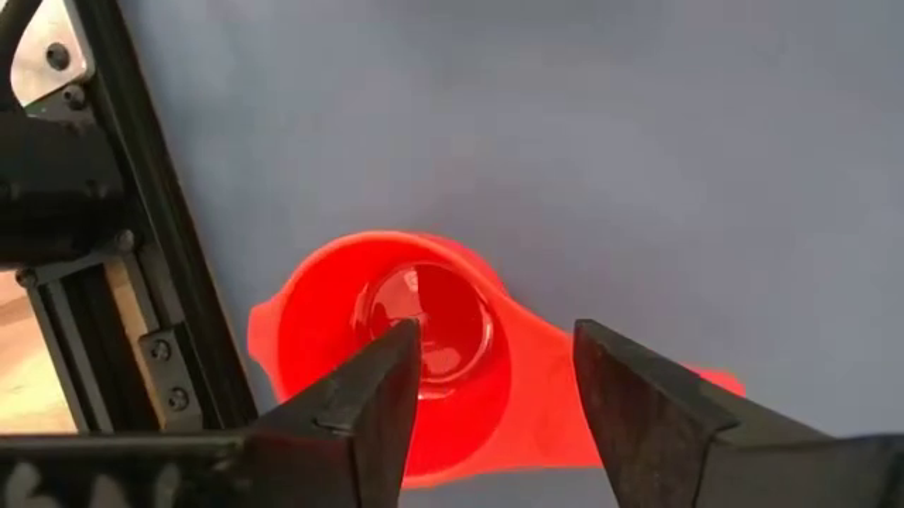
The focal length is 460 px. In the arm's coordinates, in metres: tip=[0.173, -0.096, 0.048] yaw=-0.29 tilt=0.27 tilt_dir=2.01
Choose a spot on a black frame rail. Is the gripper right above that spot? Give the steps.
Black frame rail: at (127, 212)
Spot straight below the gripper: (514, 286)
Error right in the picture ≈ -0.148 m
Error up in the picture ≈ 0.028 m
Picture right, in the arm's axes = (cos(yaw), sin(yaw)) = (cos(-0.29), sin(-0.29)) = (0.958, -0.286)
Picture up, in the arm's axes = (-sin(yaw), cos(yaw)) = (0.286, 0.958)
Move = error right × picture right + error up × picture up = -0.148 × (0.958, -0.286) + 0.028 × (0.286, 0.958) = (-0.134, 0.069) m
Goal = tip + move = (0.173, -0.096) + (-0.134, 0.069) = (0.039, -0.027) m
Length of the move = √((-0.134)² + 0.069²) = 0.151 m
Lined up (within 0.02 m)? 0.151 ≥ 0.02, so no
